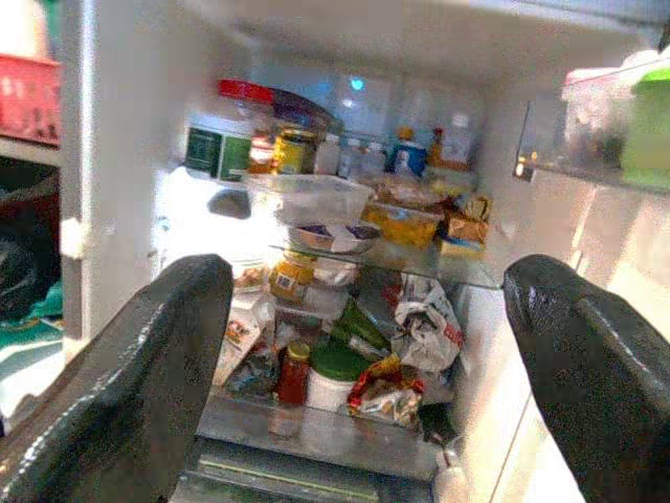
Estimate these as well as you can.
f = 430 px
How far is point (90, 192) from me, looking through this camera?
0.431 m
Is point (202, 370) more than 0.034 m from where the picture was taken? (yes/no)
yes
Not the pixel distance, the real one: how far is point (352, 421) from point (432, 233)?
0.307 m
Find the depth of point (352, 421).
0.624 m
